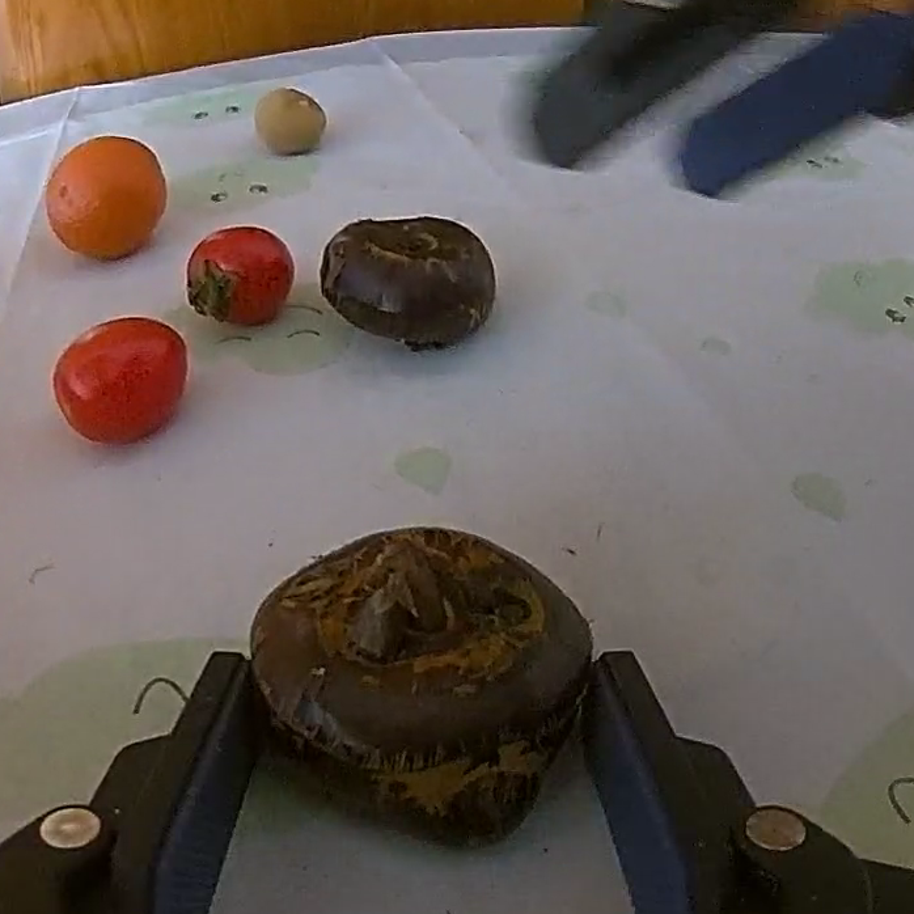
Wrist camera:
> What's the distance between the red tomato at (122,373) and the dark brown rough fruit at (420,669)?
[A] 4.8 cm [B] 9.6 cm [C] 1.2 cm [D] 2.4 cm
B
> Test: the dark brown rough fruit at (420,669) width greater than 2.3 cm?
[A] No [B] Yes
B
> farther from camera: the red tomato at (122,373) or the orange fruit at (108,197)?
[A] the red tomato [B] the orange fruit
B
